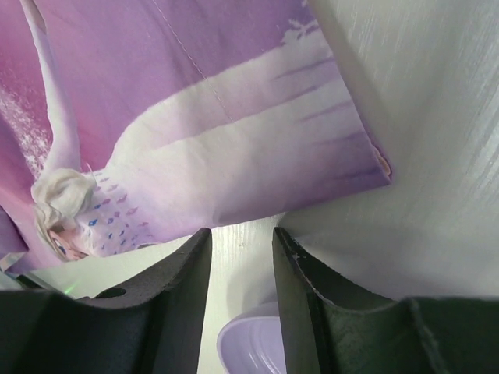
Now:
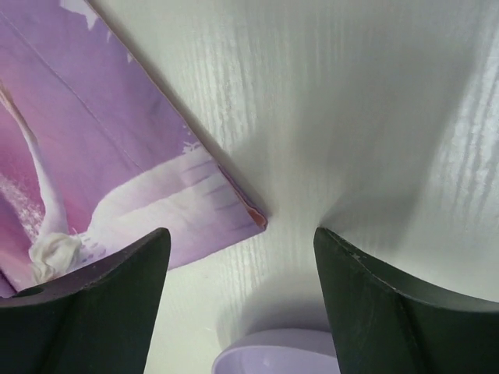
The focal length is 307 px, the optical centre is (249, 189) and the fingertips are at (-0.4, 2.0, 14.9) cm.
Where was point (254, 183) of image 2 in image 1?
[388, 108]
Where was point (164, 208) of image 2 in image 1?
[224, 140]
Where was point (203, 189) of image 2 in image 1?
[302, 110]
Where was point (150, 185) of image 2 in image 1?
[211, 102]
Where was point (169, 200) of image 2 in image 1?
[236, 127]
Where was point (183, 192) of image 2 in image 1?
[264, 115]
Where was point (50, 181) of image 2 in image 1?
[60, 95]
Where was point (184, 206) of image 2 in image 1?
[258, 138]
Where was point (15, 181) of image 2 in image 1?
[15, 95]
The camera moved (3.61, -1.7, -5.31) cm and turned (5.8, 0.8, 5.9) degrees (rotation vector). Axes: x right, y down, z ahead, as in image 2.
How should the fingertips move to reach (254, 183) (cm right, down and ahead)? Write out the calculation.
In image 1: (388, 108)
Lens distortion: small
Corrected for the turn = (388, 108) rotated by (-5.8, -0.8, -5.9) degrees = (373, 128)
Shift in x = 373 - 254 = 119 px
Pixels from centre = 373 - 249 = 124 px
Depth = (focal length * move right - pixels from centre * move ahead) / shift = (307 * 3.61 - 124 * (-5.31)) / 119 = (1108.27 - (-658.44)) / 119 = 1766.71 / 119 = 14.8 cm
Right of the camera = (x - centre x) * depth / focal length = (254 - 249) * 14.8 / 307 = 0.2 cm
Down from the camera = (y - centre y) * depth / focal length = (183 - 189) * 14.8 / 307 = -0.3 cm
Offset = (right, down, depth) - fingertips = (0.2, -0.3, 14.8) - (-0.4, 2.0, 14.9) = (0.6, -2.3, -0.1) cm
Between the fingers? no
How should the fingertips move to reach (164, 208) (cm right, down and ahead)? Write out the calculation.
In image 1: (224, 140)
Lens distortion: small
Corrected for the turn = (224, 140) rotated by (-5.8, -0.8, -5.9) degrees = (217, 174)
Shift in x = 217 - 164 = 53 px
Pixels from centre = 217 - 249 = -32 px
Depth = (focal length * move right - pixels from centre * move ahead) / shift = (307 * 3.61 - (-32) * (-5.31)) / 53 = (1108.27 - 169.92) / 53 = 938.35 / 53 = 17.7 cm
Right of the camera = (x - centre x) * depth / focal length = (164 - 249) * 17.7 / 307 = -4.9 cm
Down from the camera = (y - centre y) * depth / focal length = (208 - 189) * 17.7 / 307 = 1.1 cm
Offset = (right, down, depth) - fingertips = (-4.9, 1.1, 17.7) - (-0.4, 2.0, 14.9) = (-4.5, -0.9, 2.8) cm
Between the fingers? no
